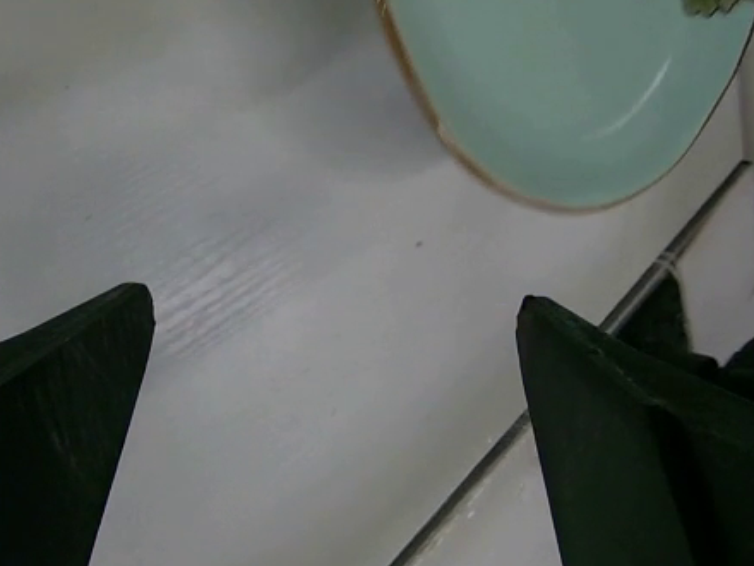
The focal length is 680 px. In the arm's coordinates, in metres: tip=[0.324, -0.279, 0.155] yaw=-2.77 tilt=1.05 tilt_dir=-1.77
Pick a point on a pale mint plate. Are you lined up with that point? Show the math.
Pale mint plate: at (569, 24)
Spot straight below the gripper: (88, 255)
Error right in the image: about 0.120 m
Error up in the image: about 0.083 m
Image right, in the arm's axes = (cos(yaw), sin(yaw)) = (cos(-2.77), sin(-2.77)) = (-0.932, -0.363)
Image up, in the arm's axes = (-sin(yaw), cos(yaw)) = (0.363, -0.932)
Move = error right * image right + error up * image up = 0.120 * (-0.932, -0.363) + 0.083 * (0.363, -0.932) = (-0.082, -0.121) m
New position = tip + move = (0.324, -0.279) + (-0.082, -0.121) = (0.242, -0.400) m
Length of the move = sqrt((-0.082)^2 + (-0.121)^2) = 0.146 m
Lined up (within 0.02 m)? 0.146 >= 0.02, so no
